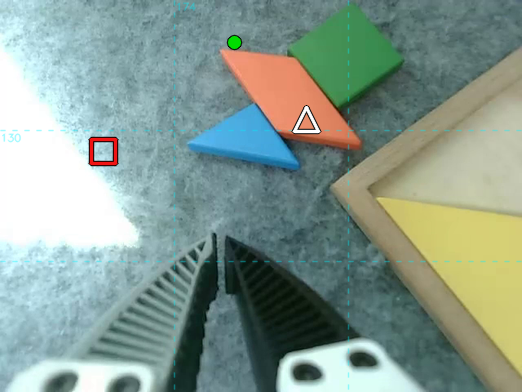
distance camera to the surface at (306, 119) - 14 centimetres
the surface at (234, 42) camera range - 16 centimetres
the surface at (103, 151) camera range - 15 centimetres
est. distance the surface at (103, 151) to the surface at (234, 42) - 7 centimetres
